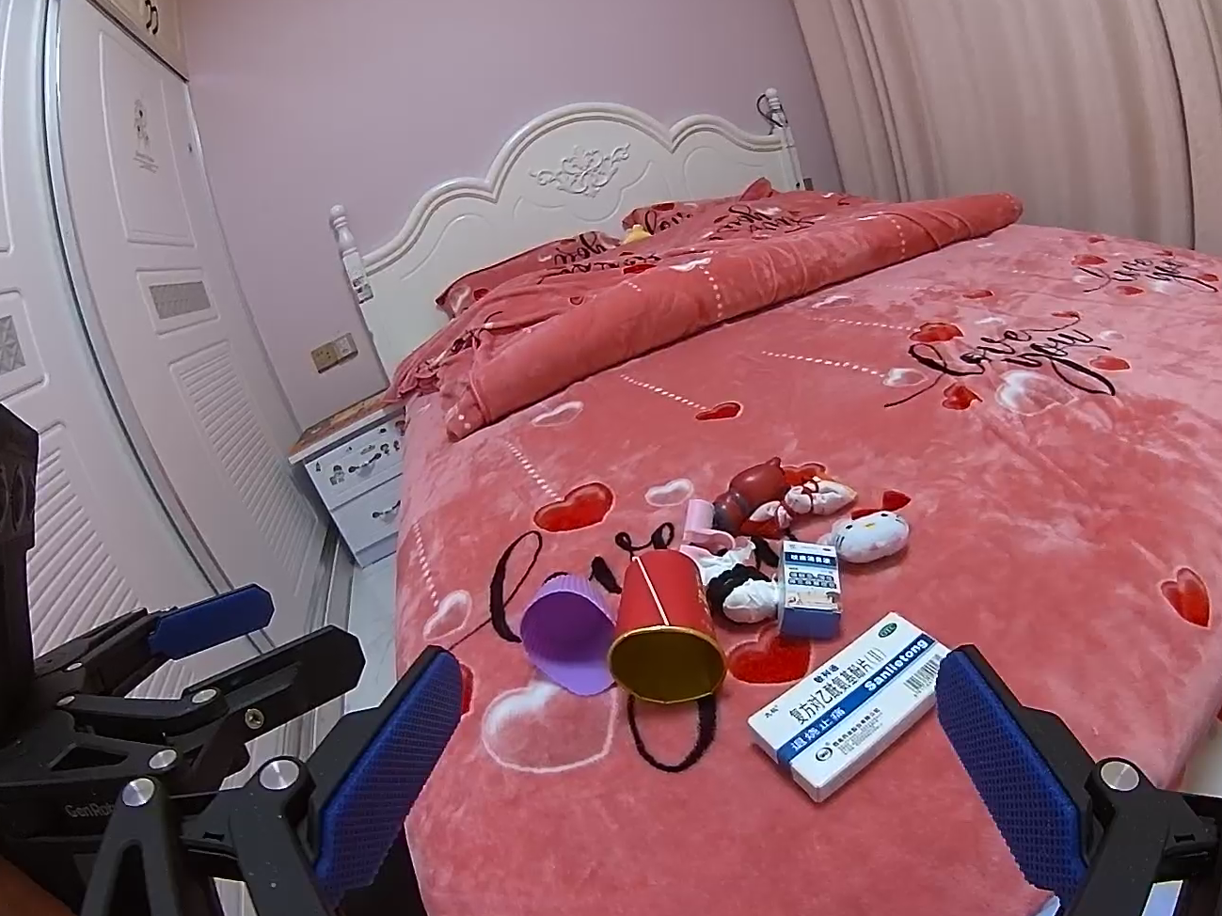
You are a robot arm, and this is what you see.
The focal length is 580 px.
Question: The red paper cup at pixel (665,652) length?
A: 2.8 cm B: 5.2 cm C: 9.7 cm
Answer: C

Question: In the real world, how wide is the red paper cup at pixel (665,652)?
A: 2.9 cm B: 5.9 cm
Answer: B

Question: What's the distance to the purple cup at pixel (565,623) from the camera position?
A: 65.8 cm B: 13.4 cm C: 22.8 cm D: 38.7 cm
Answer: D

